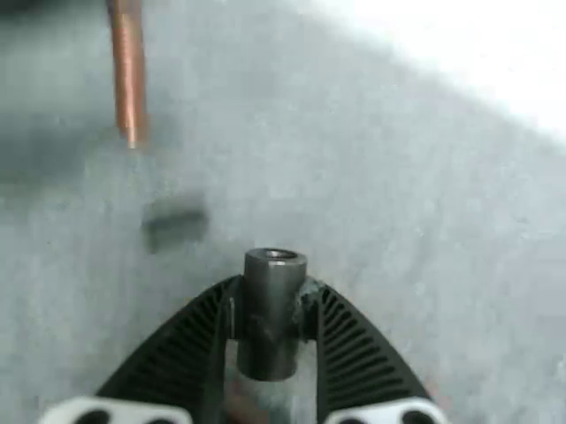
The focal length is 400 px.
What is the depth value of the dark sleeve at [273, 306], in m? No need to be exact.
The depth is 0.12 m.
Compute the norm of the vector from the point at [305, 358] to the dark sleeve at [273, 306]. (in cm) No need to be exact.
Close to 7 cm.
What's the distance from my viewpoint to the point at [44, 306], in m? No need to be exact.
Roughly 0.18 m.
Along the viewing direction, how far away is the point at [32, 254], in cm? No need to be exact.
Approximately 20 cm.
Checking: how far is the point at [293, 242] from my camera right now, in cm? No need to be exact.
23 cm.
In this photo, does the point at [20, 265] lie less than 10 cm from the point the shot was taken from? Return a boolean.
false
